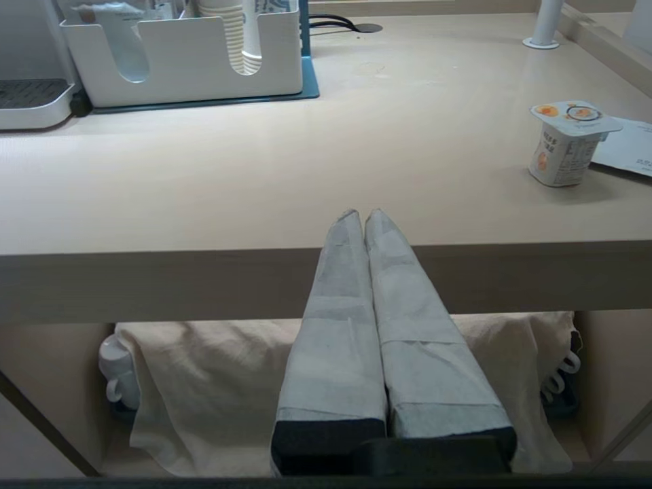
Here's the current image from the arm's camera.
Query: Given point (145,104) and point (424,209), return the one farther from the camera. Answer in a sentence.
Result: The more distant is point (145,104).
Query: Who is nearer to the camera, point (52,369) or point (581,129)? Answer in a sentence.
Result: Point (581,129) is closer to the camera.
Query: What depth does the camera see point (61,95) at? Answer in a sentence.
Result: Its depth is about 53.8 centimeters.
